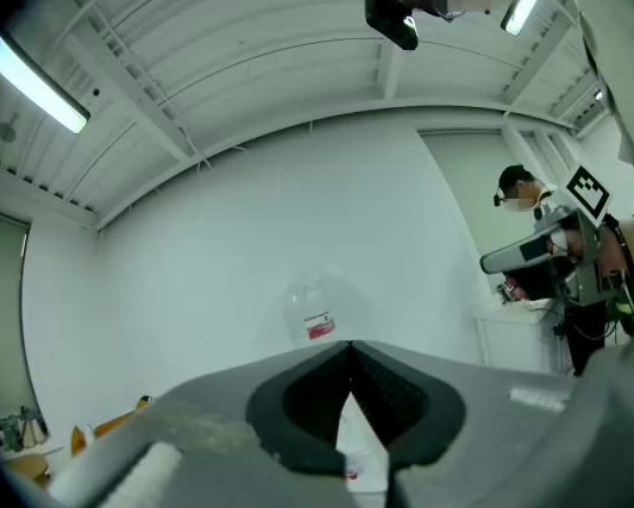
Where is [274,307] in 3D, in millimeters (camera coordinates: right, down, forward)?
(-292, 360, 1194)

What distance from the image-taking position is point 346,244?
116.3cm

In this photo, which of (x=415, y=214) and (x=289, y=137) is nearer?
(x=415, y=214)

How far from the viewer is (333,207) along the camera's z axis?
4.013 feet

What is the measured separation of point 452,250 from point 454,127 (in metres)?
1.305

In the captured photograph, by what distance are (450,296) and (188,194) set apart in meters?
2.329

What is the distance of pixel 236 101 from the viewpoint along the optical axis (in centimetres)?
117.9

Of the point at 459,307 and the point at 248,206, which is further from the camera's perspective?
the point at 248,206

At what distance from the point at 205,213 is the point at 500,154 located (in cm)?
292.6

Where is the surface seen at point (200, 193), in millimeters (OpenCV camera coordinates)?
(-1078, -540, 1486)

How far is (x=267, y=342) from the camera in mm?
1167

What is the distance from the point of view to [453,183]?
118.3 cm

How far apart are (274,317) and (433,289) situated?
3.512 ft

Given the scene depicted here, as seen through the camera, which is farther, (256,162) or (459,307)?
(256,162)

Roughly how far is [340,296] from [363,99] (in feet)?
4.928

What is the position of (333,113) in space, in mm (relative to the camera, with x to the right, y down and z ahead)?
(102, -1119, 1203)

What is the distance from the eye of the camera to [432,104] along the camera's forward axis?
107.8 cm

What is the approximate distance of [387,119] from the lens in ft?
4.218

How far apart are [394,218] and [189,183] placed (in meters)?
1.877

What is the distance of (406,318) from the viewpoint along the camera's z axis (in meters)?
1.003

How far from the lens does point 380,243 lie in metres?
1.124
